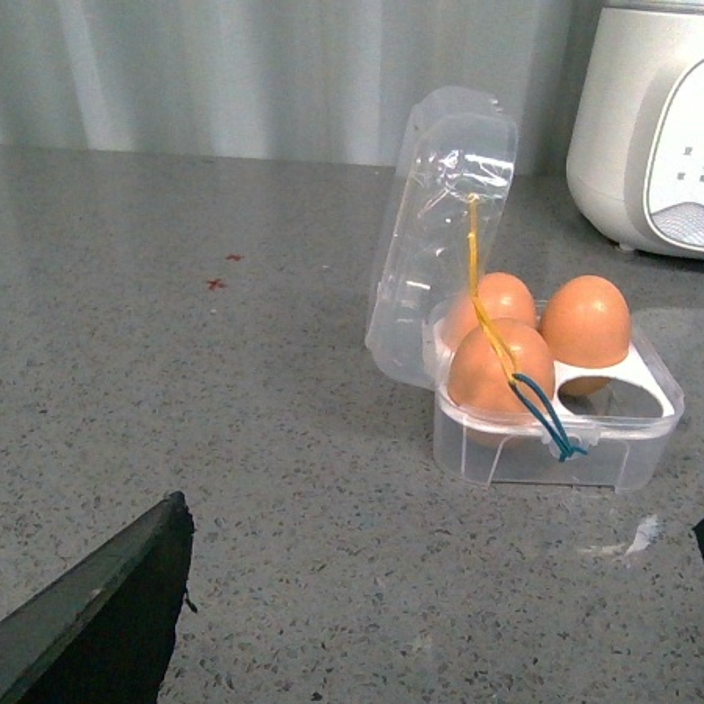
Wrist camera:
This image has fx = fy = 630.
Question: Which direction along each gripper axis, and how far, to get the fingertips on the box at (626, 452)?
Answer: 8.2 centimetres right, then 7.3 centimetres down, then 11.7 centimetres forward.

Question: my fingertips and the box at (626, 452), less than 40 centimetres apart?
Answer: Yes.

